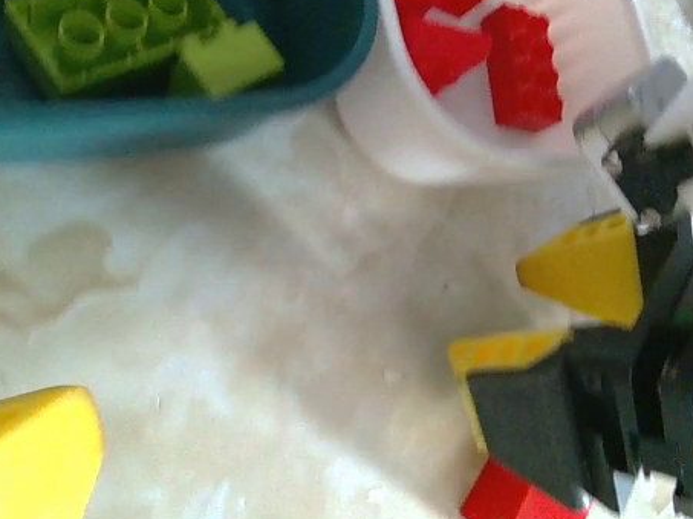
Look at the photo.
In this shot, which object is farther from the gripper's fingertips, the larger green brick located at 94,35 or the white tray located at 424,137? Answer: The larger green brick.
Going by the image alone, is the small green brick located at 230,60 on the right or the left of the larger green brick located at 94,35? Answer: Right.
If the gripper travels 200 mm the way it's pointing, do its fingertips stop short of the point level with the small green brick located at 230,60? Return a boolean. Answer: False
